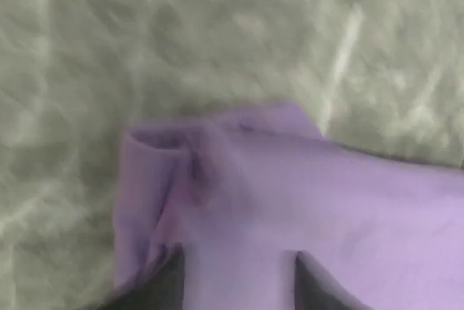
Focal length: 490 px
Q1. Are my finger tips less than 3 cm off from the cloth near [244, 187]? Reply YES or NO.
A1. NO

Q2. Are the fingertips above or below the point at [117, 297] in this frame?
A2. above

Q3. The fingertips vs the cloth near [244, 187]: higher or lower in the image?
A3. lower

